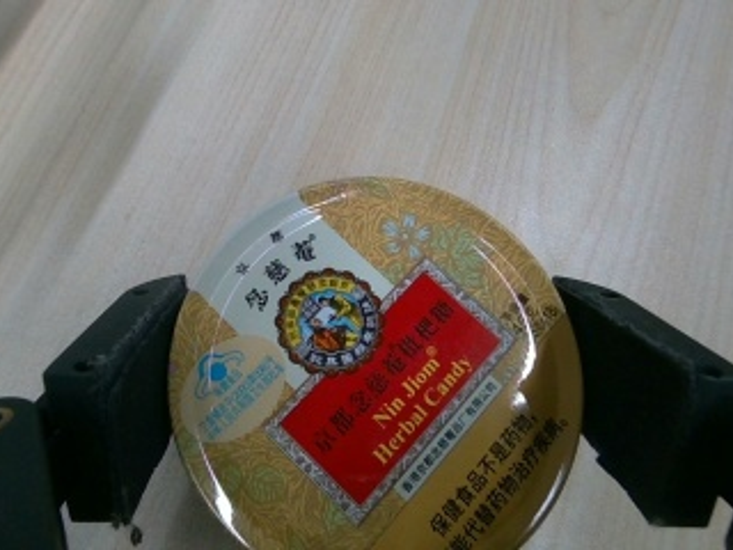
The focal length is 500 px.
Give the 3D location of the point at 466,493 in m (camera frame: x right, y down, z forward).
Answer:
(0.015, 0.033, 0.076)

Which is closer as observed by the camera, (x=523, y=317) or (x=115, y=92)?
(x=523, y=317)

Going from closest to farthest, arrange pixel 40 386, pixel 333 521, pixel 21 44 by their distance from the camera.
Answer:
pixel 333 521 < pixel 40 386 < pixel 21 44

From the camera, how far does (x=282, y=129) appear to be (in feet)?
0.42

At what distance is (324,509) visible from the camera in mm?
73

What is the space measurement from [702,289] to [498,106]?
0.07 metres

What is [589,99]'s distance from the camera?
145 millimetres

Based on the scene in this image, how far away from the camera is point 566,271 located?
0.427ft

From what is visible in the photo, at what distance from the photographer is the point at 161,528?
0.330 feet

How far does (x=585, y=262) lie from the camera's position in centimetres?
13.2

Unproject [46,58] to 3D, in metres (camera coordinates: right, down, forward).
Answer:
(-0.085, -0.058, 0.125)

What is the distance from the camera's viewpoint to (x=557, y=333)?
84 millimetres

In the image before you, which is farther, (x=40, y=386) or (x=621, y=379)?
(x=40, y=386)

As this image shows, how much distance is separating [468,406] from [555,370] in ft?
0.05

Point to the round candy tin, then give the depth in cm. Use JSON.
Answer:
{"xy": [376, 367], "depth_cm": 7.9}

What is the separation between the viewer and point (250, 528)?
71 mm

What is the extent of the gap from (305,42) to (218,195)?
2.04 inches

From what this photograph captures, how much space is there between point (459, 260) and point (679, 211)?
0.09 meters
